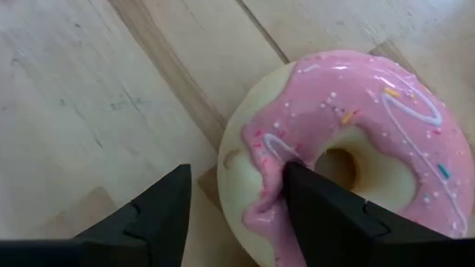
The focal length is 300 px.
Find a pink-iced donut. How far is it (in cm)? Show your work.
Pixel: (365, 151)
Endpoints: (223, 210), (453, 118)
Span in pixels = sqrt((453 - 223)^2 + (210 - 118)^2) = 248 px
Real span ≈ 8.1 cm
Depth = focal length * real span / span in pixels = 300 * 8.1 / 248 = 9.8 cm
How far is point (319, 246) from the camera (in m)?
0.082
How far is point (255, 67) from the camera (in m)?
0.121
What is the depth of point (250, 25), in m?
0.122
